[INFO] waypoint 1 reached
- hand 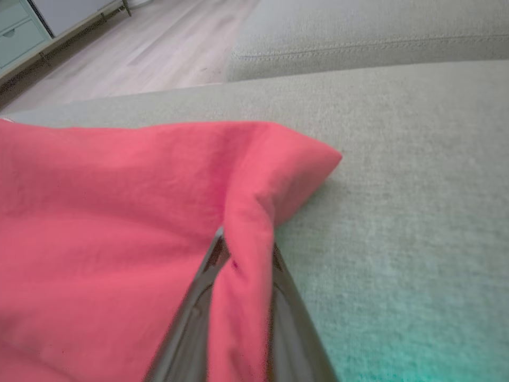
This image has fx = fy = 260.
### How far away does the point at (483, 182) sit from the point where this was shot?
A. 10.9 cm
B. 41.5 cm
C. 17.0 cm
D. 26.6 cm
A

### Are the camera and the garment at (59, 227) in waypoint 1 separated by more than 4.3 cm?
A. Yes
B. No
A

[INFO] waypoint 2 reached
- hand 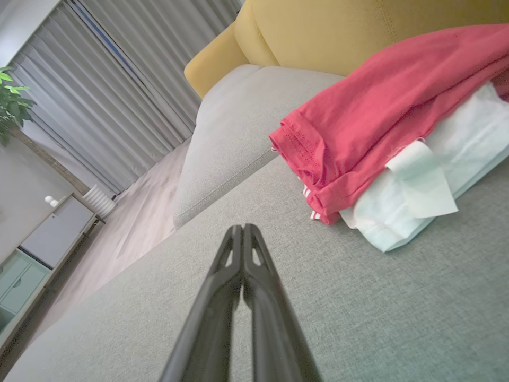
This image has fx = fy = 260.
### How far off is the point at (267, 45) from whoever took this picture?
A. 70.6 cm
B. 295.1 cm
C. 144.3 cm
C

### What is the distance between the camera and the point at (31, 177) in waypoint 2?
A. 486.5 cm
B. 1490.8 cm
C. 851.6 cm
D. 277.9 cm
D

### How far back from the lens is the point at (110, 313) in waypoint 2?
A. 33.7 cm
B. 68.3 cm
A

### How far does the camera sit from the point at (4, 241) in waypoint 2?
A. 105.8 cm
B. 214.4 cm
B

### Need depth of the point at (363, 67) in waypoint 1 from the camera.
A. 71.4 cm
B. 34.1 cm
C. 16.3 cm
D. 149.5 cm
B

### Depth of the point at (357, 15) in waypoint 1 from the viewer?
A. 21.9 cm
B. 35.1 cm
B

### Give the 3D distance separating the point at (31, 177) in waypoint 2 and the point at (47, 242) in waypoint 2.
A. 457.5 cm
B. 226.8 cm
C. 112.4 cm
C

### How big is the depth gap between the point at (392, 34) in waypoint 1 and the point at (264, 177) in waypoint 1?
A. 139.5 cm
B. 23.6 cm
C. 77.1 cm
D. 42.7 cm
B

